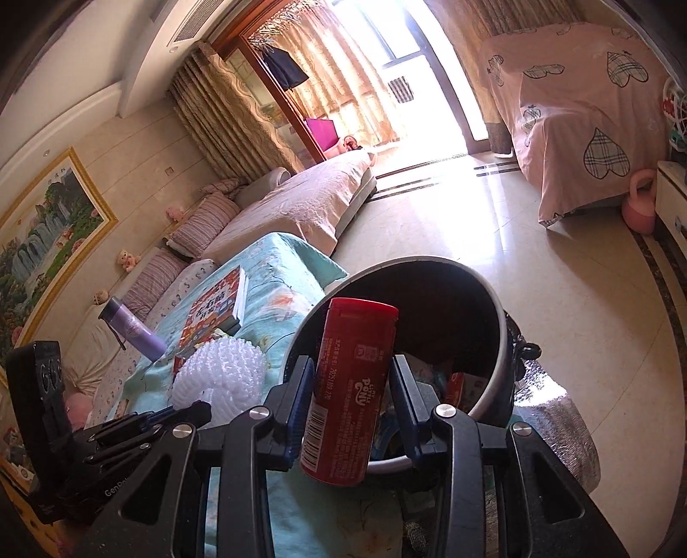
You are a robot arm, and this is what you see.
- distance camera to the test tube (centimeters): can't see any test tube
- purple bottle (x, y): (133, 331)
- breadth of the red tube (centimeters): 3
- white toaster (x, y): no white toaster in this image
